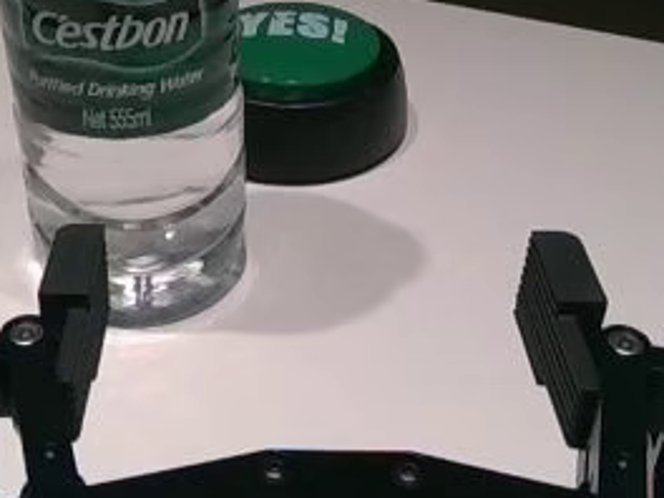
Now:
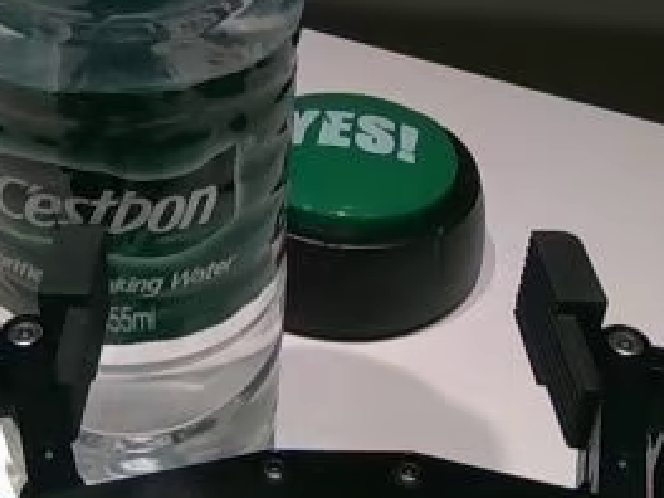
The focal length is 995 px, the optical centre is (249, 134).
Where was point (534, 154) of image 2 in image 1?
[458, 54]
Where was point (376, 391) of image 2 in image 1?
[329, 226]
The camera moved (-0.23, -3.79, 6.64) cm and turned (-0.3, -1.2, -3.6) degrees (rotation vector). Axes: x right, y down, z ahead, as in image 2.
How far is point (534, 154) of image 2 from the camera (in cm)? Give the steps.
In image 1: (458, 54)
Lens distortion: small
Corrected for the turn = (458, 54) rotated by (0.3, 1.2, 3.6) degrees = (485, 62)
Parallax in y = 62 − 154 = -92 px
Pixels from centre = 62 − 134 = -72 px
Depth = (focal length × move down − pixels from centre × move ahead) ÷ parallax = (995 × (-3.79) − (-72) × 6.64) ÷ (-92) = (-3771.05 − (-478.08)) ÷ (-92) = -3292.97 ÷ (-92) = 35.8 cm
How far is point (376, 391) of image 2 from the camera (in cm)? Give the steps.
In image 1: (329, 226)
Lens distortion: small
Corrected for the turn = (329, 226) rotated by (0.3, 1.2, 3.6) degrees = (344, 226)
Parallax in y = 226 − 391 = -165 px
Pixels from centre = 226 − 134 = 92 px
Depth = (focal length × move down − pixels from centre × move ahead) ÷ parallax = (995 × (-3.79) − 92 × 6.64) ÷ (-165) = (-3771.05 − 610.88) ÷ (-165) = -4381.93 ÷ (-165) = 26.6 cm
